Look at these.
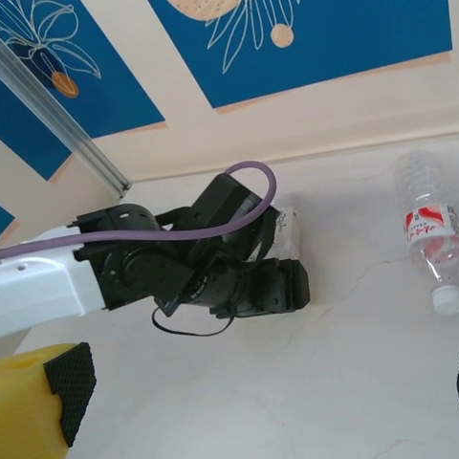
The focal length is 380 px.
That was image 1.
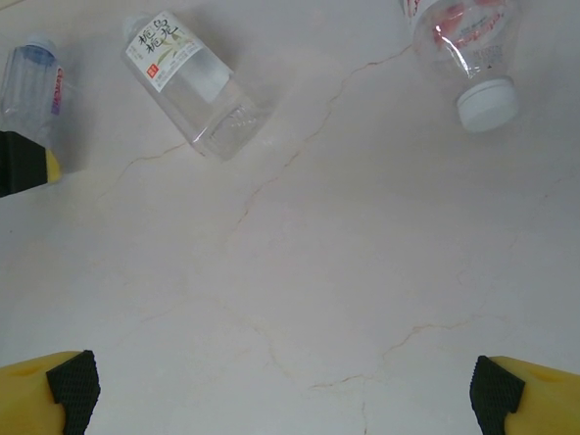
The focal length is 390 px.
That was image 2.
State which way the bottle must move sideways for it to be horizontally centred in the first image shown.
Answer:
left
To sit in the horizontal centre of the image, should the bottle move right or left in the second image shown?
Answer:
right
